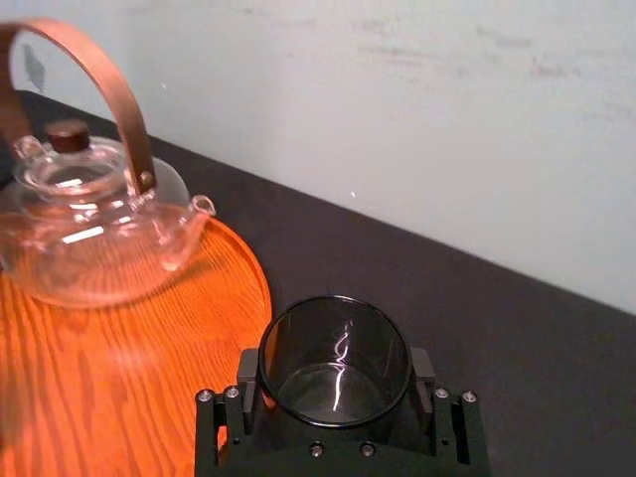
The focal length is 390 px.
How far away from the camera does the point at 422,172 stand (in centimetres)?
37.6

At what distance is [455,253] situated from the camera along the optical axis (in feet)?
1.262

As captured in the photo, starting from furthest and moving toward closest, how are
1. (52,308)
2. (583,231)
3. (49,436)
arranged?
1. (583,231)
2. (52,308)
3. (49,436)

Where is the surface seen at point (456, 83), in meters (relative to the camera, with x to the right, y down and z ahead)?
(0.113, -0.133, 0.321)

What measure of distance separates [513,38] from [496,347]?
9.06 inches

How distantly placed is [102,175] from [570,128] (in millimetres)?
347

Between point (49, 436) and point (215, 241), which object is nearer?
point (49, 436)

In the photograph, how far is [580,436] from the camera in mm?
241

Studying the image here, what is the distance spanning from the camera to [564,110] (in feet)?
0.957

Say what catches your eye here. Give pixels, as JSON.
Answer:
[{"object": "glass", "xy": [335, 363]}]

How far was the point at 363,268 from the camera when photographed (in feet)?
1.181

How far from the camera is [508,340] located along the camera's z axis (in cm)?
30.0

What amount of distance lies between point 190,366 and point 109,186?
0.446 feet

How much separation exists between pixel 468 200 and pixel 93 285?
1.051 ft

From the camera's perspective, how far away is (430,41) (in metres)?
0.315

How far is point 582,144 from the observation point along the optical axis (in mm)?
297

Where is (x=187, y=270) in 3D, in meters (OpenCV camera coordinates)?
(-0.116, 0.023, 0.340)

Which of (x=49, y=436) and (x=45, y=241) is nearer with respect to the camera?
(x=49, y=436)
